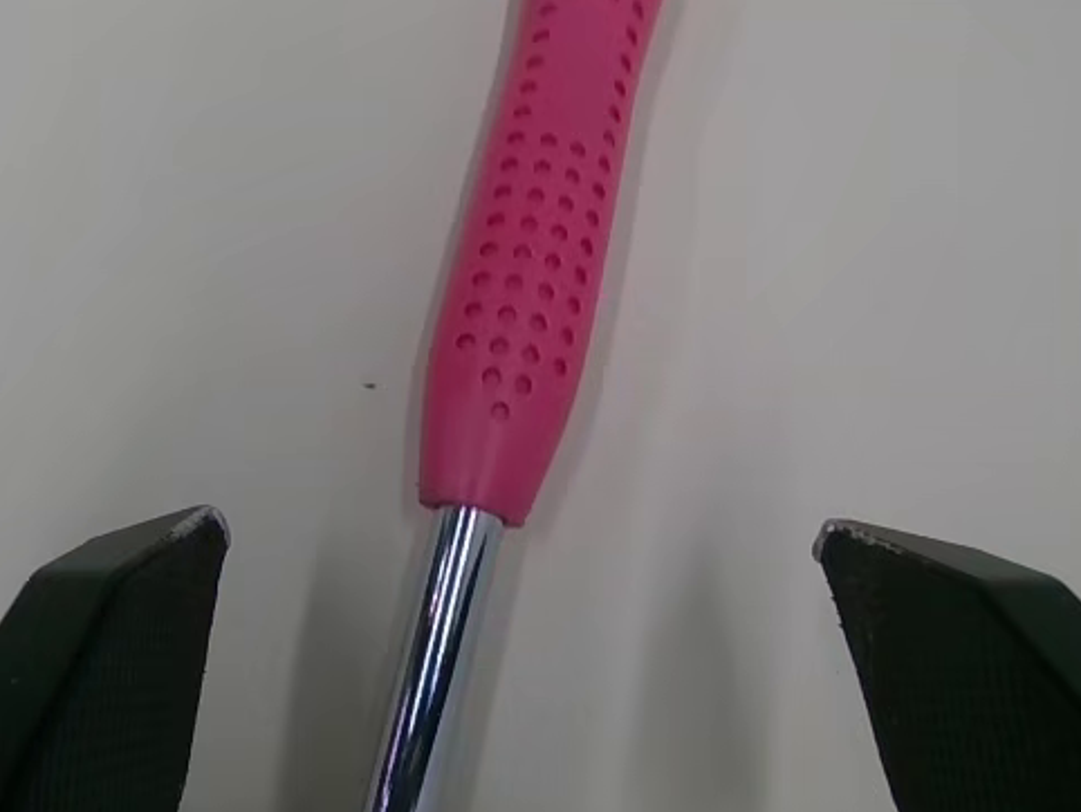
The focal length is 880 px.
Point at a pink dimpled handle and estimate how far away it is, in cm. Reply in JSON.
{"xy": [521, 292], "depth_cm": 12.4}
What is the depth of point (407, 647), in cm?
11.8
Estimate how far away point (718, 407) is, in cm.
13.6
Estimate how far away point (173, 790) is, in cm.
8.5
